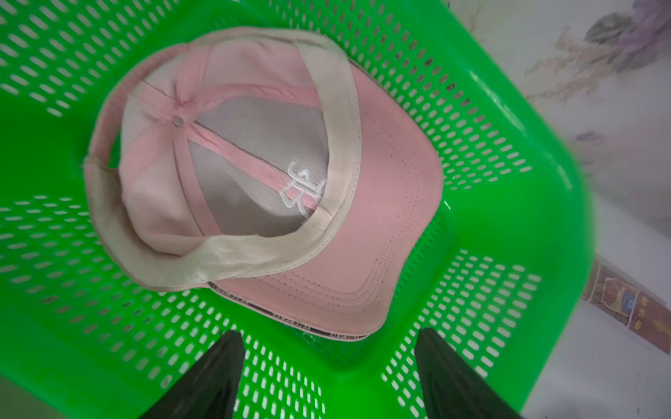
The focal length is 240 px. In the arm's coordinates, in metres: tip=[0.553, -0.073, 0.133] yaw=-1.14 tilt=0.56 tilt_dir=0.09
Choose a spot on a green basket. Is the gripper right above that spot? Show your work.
Green basket: pixel (508, 144)
Where the gripper would land: (310, 289)
Offset right in the image ≈ 0.139 m
Offset up in the image ≈ 0.096 m
Image right, in the arm's axes = (cos(yaw), sin(yaw)) = (cos(-1.14), sin(-1.14)) = (0.418, -0.909)
Image up, in the arm's axes = (-sin(yaw), cos(yaw)) = (0.909, 0.418)
Move = offset right × image right + offset up × image up = 0.139 × (0.418, -0.909) + 0.096 × (0.909, 0.418) = (0.145, -0.086) m
New position = tip + move = (0.553, -0.073) + (0.145, -0.086) = (0.698, -0.159) m
Distance to move = √(0.145² + (-0.086)²) = 0.169 m
Lined up (within 0.02 m)? 0.169 ≥ 0.02, so no
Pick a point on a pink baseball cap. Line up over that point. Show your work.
Pink baseball cap: pixel (381, 203)
Where the gripper would land: (310, 289)
Offset right in the image ≈ 0.067 m
Offset up in the image ≈ 0.059 m
Image right, in the arm's axes = (cos(yaw), sin(yaw)) = (cos(-1.14), sin(-1.14)) = (0.418, -0.909)
Image up, in the arm's axes = (-sin(yaw), cos(yaw)) = (0.909, 0.418)
Move = offset right × image right + offset up × image up = 0.067 × (0.418, -0.909) + 0.059 × (0.909, 0.418) = (0.082, -0.036) m
New position = tip + move = (0.553, -0.073) + (0.082, -0.036) = (0.635, -0.109) m
Distance to move = √(0.082² + (-0.036)²) = 0.090 m
Lined up already (within 0.02 m)? 0.090 ≥ 0.02, so no
